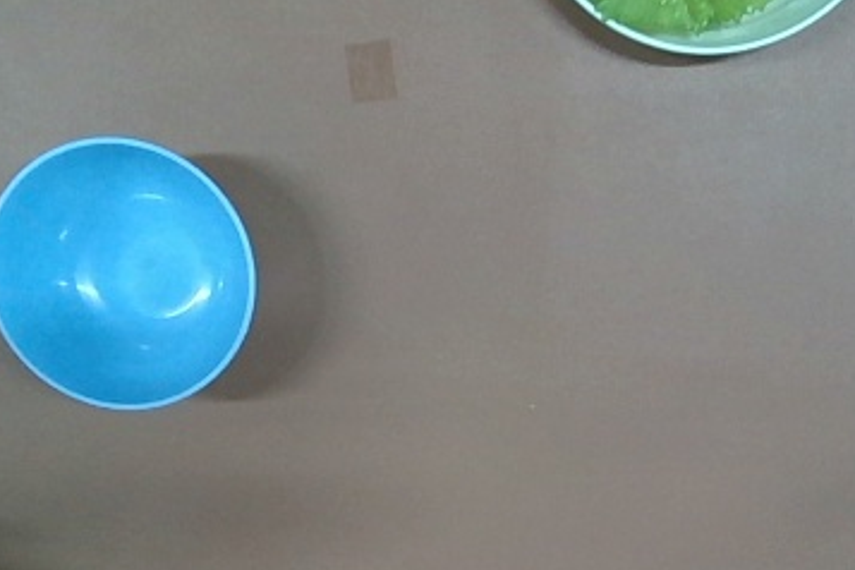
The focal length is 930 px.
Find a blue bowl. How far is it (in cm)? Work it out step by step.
Pixel: (116, 259)
Edge pixels: (119, 140), (119, 408)
Span in pixels = 408 − 140 = 268 px
Physical span ≈ 13.3 cm
Distance = focal length × physical span ÷ span in pixels = 930 × 13.3 ÷ 268 = 46.2 cm
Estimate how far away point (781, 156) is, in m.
0.500
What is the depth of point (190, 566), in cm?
55.3
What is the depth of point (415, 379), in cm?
52.7
